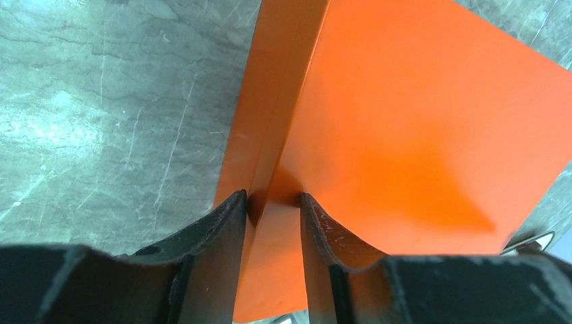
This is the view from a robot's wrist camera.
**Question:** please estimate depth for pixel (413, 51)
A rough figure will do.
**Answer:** The distance between the lens and pixel (413, 51) is 14 centimeters.

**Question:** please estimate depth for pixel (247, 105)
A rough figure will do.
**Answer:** The distance between the lens and pixel (247, 105) is 17 centimeters.

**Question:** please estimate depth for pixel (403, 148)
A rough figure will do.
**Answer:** The distance between the lens and pixel (403, 148) is 17 centimeters.

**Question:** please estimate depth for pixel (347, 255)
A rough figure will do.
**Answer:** The distance between the lens and pixel (347, 255) is 7 centimeters.

